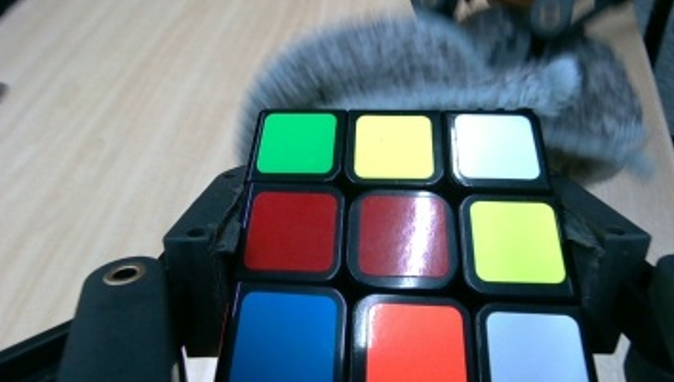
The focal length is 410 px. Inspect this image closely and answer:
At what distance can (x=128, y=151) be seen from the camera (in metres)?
0.293

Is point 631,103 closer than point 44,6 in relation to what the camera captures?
Yes

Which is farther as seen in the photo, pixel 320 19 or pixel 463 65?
pixel 320 19

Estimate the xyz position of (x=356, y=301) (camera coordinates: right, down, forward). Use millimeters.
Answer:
(4, 20, 73)

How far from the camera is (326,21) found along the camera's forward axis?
33.2 centimetres

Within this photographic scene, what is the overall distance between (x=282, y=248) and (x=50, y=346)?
0.039 m

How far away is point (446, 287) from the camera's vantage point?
71 millimetres

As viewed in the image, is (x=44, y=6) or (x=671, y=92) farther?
(x=671, y=92)

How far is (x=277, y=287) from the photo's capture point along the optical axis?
2.88 inches

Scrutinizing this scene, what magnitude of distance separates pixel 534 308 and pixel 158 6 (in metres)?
0.448

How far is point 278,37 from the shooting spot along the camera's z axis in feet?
1.096

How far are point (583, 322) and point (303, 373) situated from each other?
0.152 ft

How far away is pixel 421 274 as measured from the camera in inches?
2.84

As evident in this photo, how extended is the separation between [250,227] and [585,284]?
6.2cm

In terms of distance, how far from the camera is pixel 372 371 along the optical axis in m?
0.063

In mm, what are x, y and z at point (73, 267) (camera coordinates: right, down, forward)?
(-151, 44, 243)

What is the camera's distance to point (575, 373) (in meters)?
0.060

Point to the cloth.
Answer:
(452, 65)

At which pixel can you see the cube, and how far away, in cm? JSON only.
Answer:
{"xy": [404, 261], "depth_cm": 7.4}
